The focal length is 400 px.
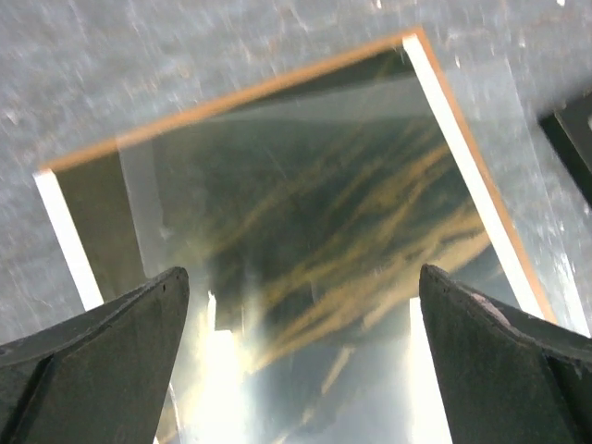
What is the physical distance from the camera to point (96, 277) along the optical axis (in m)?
0.280

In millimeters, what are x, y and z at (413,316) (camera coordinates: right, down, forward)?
(85, 69, 289)

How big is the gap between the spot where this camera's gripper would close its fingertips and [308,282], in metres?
0.139

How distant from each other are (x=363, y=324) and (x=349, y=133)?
0.464ft

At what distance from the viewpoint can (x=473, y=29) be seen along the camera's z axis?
320 millimetres

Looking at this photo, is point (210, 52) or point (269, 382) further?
point (210, 52)

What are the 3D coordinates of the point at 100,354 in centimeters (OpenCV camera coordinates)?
(-4.2, 2.8, 8.6)

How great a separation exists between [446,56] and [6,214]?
13.67 inches

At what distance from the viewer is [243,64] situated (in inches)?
11.99

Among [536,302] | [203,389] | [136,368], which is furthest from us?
[536,302]

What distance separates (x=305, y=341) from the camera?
28.1cm

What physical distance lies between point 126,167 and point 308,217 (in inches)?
5.35

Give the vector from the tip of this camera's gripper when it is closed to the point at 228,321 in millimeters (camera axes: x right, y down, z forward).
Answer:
(-50, 50, 131)

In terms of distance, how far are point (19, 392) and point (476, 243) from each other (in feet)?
0.973

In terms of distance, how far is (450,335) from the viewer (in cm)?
11.4

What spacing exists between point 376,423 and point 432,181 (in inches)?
7.08

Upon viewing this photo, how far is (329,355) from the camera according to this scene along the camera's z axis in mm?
280

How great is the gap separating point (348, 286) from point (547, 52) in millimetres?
254

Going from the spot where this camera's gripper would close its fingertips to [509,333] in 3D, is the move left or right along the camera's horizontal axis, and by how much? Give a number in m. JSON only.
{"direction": "right", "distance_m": 0.043}

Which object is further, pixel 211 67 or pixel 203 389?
pixel 211 67

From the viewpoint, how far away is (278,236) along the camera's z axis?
290 mm

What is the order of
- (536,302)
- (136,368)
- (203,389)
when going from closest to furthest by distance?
(136,368)
(203,389)
(536,302)

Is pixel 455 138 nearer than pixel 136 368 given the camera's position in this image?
No

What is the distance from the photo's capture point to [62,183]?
28.6 cm

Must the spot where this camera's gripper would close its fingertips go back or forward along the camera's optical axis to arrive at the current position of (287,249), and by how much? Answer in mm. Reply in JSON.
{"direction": "forward", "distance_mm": 139}

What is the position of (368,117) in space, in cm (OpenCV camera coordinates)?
(5.6, -8.0, 30.5)

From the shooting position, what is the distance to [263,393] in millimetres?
275
